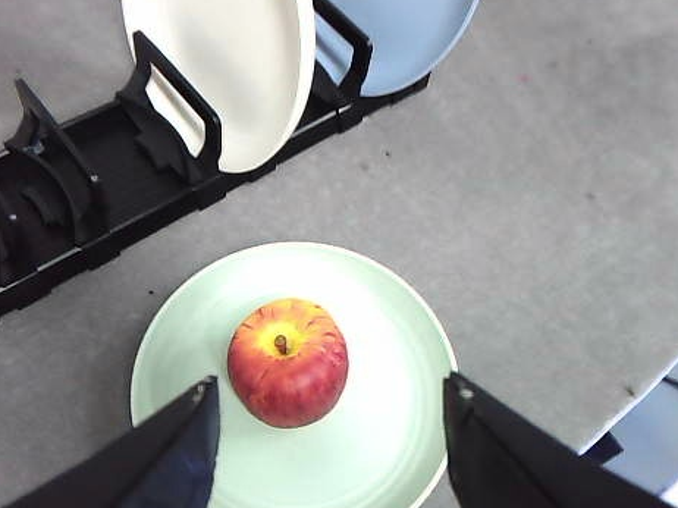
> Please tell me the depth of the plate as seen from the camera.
That's 40.7 cm.
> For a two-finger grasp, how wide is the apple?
I'd put it at 6.8 cm.
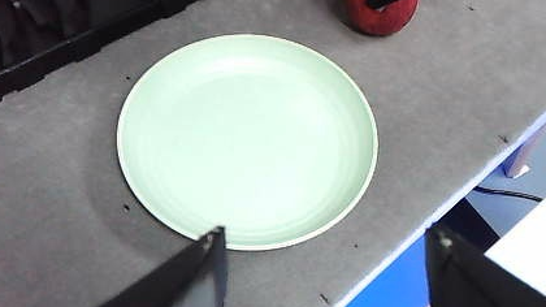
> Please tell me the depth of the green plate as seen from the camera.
That's 47.7 cm.
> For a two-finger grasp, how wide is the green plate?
I'd put it at 20.0 cm.
